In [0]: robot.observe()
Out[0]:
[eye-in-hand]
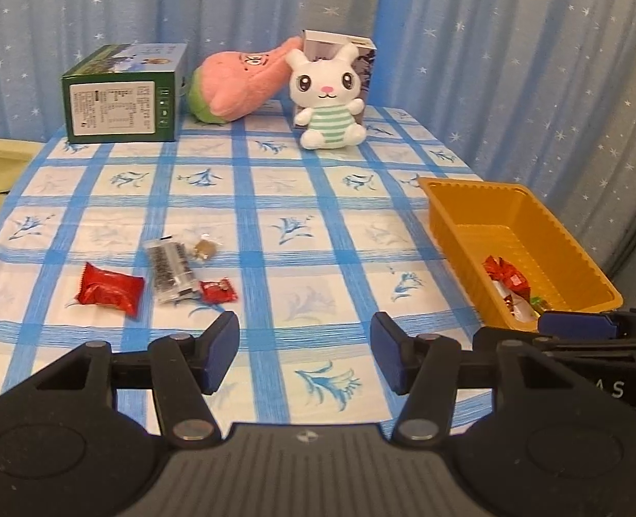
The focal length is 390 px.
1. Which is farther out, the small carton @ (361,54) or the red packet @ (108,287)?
small carton
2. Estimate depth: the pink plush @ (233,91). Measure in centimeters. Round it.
63
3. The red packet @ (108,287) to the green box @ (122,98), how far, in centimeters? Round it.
38
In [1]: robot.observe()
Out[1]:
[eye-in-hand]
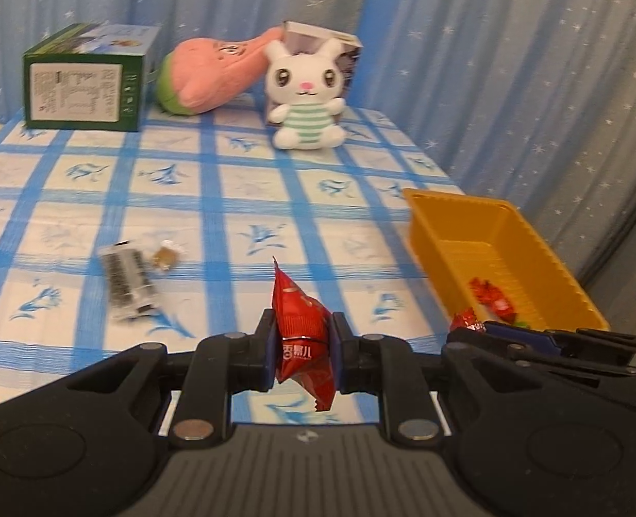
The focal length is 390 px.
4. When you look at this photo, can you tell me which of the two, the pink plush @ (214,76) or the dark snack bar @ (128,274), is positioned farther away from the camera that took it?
pink plush
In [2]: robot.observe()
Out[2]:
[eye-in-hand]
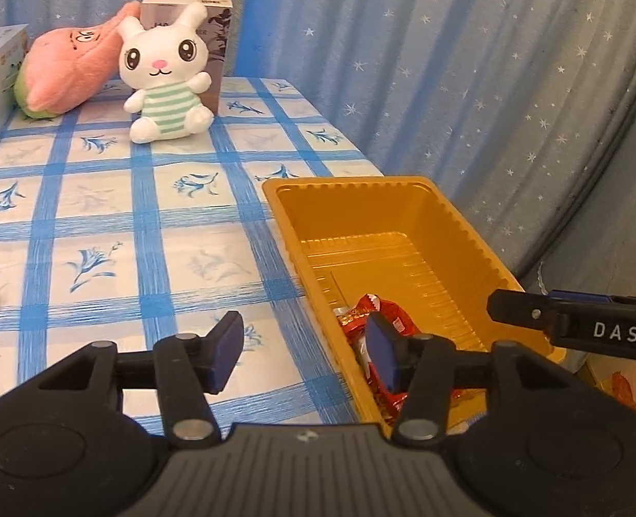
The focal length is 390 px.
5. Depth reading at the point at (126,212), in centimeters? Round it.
38
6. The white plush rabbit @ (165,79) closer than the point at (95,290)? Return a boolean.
False
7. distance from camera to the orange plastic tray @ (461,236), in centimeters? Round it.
41
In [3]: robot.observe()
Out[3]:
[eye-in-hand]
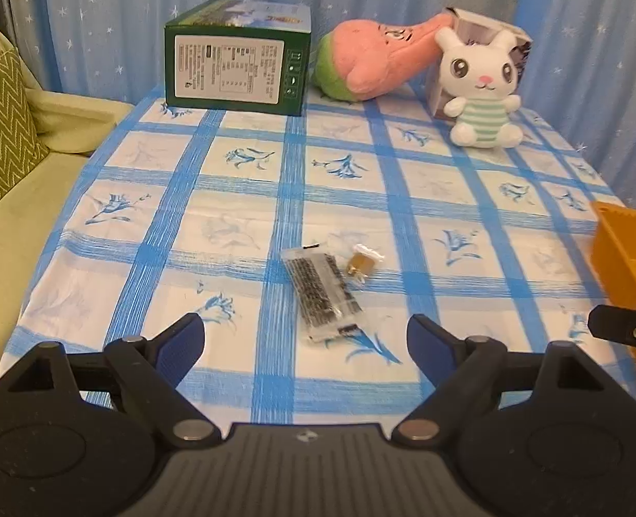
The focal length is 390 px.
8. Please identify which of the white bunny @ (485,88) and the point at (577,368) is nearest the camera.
point at (577,368)
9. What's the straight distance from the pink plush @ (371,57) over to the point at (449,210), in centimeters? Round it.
27
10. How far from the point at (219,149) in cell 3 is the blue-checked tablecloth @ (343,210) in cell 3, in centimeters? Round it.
17
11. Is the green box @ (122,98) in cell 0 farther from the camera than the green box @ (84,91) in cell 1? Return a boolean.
True
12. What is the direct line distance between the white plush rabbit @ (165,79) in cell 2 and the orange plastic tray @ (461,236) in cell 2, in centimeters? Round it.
41
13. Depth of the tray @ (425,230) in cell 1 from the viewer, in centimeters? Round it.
44
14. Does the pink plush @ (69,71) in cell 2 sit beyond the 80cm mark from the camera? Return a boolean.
False
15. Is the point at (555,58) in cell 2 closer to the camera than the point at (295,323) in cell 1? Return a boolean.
False
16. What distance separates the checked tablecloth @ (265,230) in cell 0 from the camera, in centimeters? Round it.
48
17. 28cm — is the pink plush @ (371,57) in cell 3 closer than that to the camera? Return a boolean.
False
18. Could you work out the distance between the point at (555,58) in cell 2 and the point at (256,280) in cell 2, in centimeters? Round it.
104
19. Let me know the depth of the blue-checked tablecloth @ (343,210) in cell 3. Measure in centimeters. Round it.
40
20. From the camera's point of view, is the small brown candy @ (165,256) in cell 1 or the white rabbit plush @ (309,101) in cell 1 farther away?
white rabbit plush
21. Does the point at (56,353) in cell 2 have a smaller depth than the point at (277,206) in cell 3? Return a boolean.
True
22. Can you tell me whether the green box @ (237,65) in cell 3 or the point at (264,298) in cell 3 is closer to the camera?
point at (264,298) in cell 3
